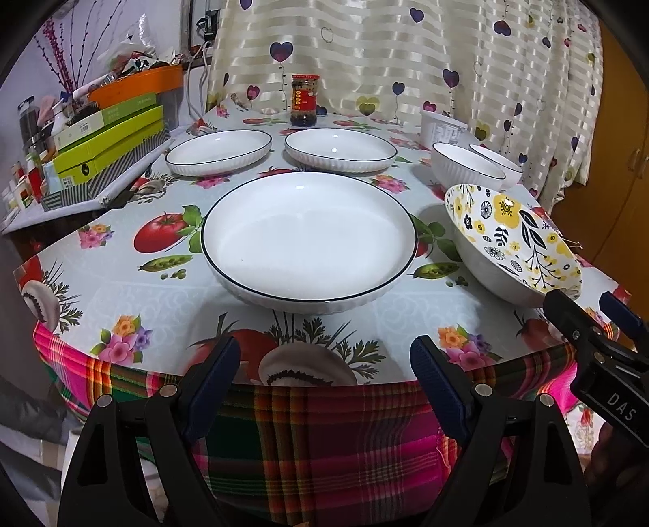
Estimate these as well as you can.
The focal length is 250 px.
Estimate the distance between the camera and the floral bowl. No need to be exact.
24 cm
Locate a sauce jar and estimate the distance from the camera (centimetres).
(304, 99), 48 cm
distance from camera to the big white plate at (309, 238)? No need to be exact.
22 cm
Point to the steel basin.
I'd need a view that shows the steel basin, and this one doesn't.
